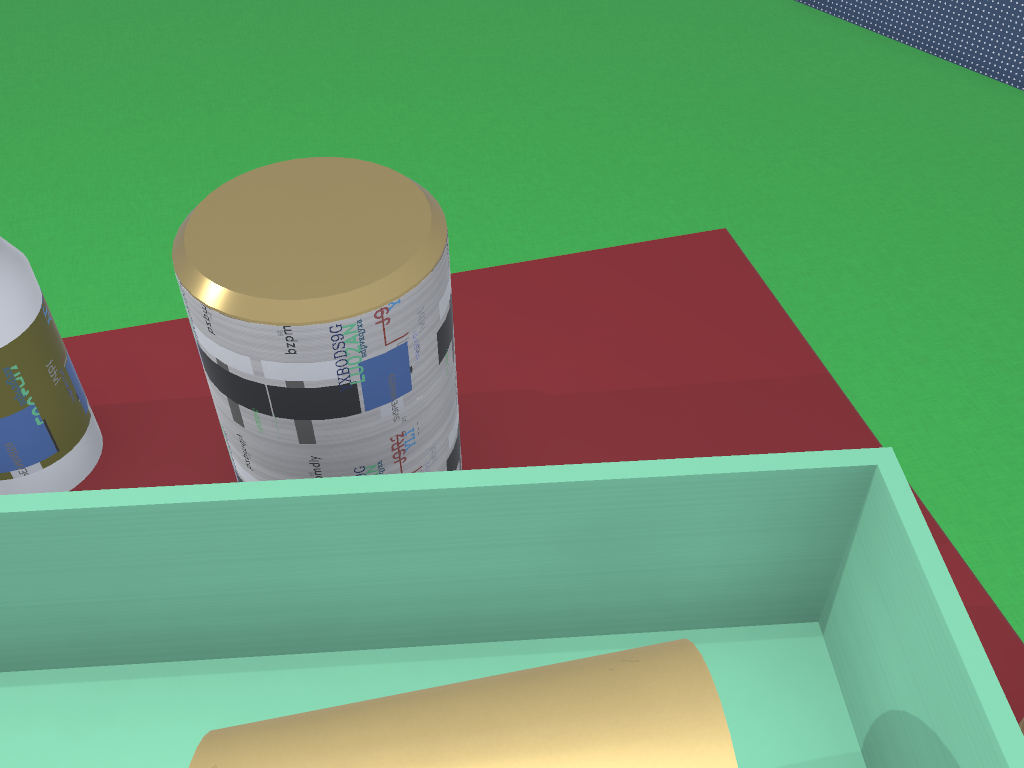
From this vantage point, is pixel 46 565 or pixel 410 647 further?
pixel 410 647

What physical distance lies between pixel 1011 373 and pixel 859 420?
1540mm

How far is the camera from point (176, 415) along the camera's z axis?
372 millimetres

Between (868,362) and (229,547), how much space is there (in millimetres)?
1642

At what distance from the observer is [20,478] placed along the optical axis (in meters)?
0.332

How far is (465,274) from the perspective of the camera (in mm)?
432

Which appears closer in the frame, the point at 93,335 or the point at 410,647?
the point at 410,647

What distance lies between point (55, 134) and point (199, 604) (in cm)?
233.7

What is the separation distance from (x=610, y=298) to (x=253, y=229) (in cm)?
18.7

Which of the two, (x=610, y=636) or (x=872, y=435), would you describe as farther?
(x=872, y=435)

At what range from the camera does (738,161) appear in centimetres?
221.3

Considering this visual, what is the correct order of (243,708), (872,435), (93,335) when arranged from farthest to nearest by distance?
(93,335) → (872,435) → (243,708)

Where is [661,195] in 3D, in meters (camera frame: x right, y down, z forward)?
(0.315, -0.398, 2.119)

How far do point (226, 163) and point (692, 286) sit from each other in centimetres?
197.7

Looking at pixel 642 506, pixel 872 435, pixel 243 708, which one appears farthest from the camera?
pixel 872 435

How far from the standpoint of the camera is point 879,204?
2.092m

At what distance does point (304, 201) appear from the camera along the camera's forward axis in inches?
10.94

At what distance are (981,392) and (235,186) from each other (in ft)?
5.434

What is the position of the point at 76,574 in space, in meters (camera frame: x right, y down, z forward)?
(-0.114, 0.050, 0.264)

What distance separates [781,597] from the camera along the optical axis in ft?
0.963

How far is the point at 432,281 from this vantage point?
26.5 centimetres

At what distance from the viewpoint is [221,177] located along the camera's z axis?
85.70 inches

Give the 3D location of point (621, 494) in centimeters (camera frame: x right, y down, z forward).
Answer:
(2.8, 2.8, 25.6)
